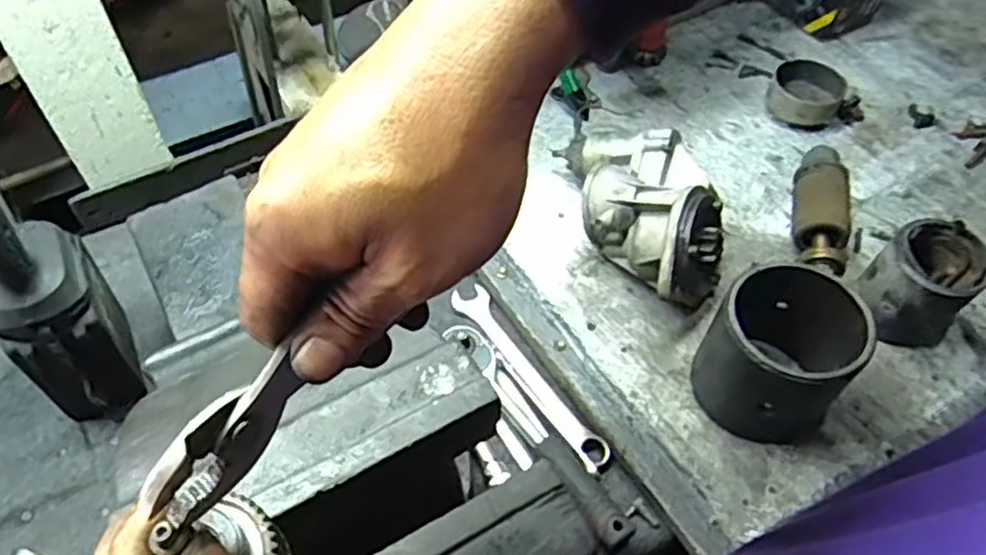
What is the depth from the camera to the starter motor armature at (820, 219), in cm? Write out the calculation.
Opposite edges: (821, 146), (821, 266)
True span parallel to the image plane ≈ 11.9 cm
Span in the image = 266 − 146 = 120 px
Focal length ≈ 710 px
Depth = focal length × true span ÷ span in the image = 710 × 11.9 ÷ 120 = 70.4 cm
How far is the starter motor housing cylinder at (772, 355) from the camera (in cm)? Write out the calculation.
Opposite edges: (838, 277), (722, 428)
True span parallel to the image plane ≈ 15.8 cm
Span in the image = √((838 − 722)² + (428 − 277)²) = 190 px
Depth = focal length × true span ÷ span in the image = 710 × 15.8 ÷ 190 = 59.0 cm
